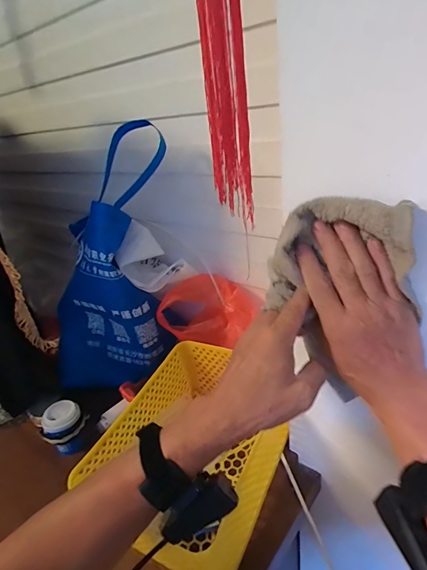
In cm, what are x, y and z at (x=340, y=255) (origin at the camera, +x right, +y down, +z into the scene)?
(12.0, -2.8, 35.1)

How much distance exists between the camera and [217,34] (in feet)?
1.150

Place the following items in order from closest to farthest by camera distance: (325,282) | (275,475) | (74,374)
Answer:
(325,282) < (275,475) < (74,374)

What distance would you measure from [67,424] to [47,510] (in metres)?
0.307

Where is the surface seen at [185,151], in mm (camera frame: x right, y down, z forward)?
(-53, -248, 690)

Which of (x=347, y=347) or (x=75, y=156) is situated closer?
(x=347, y=347)

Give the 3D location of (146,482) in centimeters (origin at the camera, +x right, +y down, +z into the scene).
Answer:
(-5.7, 16.7, 31.4)

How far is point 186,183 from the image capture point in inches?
28.15

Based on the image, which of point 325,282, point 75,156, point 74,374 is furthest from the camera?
point 75,156

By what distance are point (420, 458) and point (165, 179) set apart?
59.2 centimetres

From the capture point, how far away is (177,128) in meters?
0.678

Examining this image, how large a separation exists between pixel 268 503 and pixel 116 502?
26.6cm

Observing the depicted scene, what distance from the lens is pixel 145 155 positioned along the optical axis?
634 mm

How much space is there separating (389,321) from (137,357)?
495mm

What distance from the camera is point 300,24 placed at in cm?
35.0

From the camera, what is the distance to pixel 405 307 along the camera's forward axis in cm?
34.1

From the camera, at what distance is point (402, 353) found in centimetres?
33.1

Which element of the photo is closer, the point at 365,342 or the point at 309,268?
the point at 365,342

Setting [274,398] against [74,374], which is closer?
[274,398]

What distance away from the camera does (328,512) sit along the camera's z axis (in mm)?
611

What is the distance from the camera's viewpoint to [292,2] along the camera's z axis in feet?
1.101

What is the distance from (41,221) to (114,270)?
759mm

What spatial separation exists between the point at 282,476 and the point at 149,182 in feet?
1.769
